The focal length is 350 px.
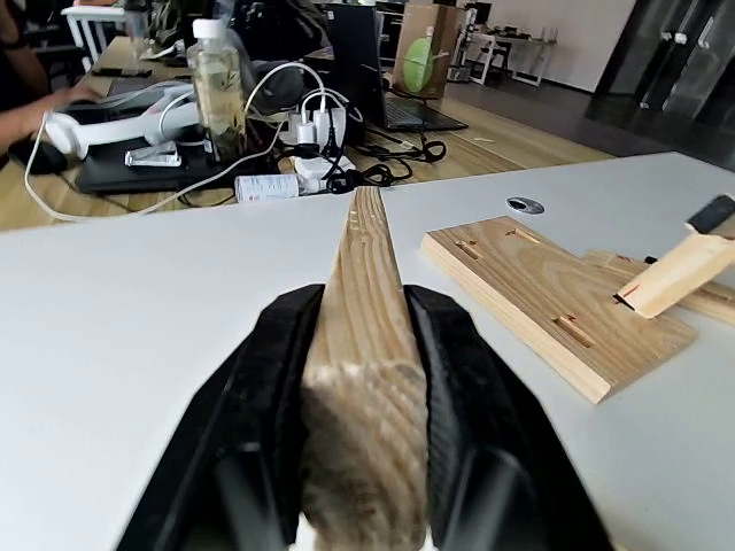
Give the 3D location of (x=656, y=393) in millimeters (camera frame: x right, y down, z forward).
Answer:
(248, 93, 297)

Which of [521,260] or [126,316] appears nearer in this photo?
[126,316]

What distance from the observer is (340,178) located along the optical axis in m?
0.561

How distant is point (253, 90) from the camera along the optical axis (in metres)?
0.567

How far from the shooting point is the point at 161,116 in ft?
1.776

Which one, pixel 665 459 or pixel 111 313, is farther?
pixel 111 313

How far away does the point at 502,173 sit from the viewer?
0.677m

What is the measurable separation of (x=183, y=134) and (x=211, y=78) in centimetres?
13.7

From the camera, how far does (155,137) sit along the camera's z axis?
0.553 m

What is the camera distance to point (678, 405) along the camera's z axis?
0.949ft

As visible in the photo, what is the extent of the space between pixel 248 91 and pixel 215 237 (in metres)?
0.285

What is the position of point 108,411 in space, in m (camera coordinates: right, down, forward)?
(-0.183, 0.091, 0.249)

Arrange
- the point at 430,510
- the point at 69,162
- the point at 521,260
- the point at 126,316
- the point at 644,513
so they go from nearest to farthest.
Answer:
the point at 430,510, the point at 644,513, the point at 126,316, the point at 521,260, the point at 69,162

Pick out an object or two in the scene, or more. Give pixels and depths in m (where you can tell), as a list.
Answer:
- clear plastic bottle (219, 86)
- flat slotted wooden seat board (551, 293): 0.348 m
- pale square-section wooden leg (365, 264): 0.106 m
- tilted black-tipped wooden bar (678, 268): 0.295 m
- white table (139, 288): 0.350 m

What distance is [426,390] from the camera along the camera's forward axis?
67 millimetres

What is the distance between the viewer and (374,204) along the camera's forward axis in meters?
0.176

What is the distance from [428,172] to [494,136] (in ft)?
1.180

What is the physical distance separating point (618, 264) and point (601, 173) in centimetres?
40.4
